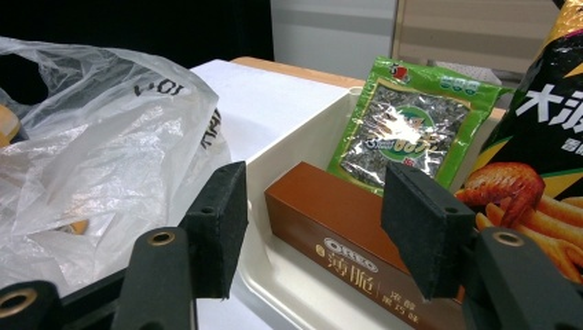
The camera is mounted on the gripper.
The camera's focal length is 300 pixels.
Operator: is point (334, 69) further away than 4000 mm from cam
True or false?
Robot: false
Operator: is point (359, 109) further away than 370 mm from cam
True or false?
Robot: false
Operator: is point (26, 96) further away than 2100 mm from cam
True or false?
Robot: false
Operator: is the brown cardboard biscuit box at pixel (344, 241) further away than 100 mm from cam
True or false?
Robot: true
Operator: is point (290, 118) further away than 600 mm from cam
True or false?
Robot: false
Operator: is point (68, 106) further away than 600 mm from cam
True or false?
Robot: false
